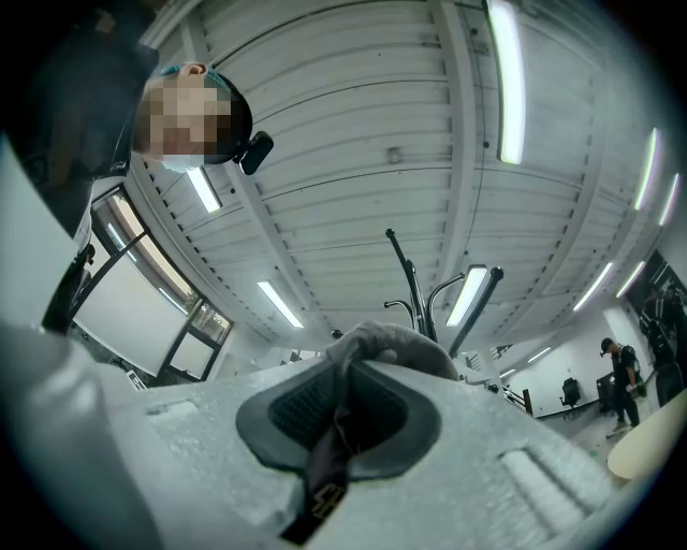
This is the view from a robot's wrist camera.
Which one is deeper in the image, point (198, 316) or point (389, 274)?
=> point (198, 316)
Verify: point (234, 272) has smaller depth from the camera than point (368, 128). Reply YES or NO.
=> NO
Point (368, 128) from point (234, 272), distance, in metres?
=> ~2.82 m
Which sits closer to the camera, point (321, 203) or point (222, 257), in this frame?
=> point (321, 203)
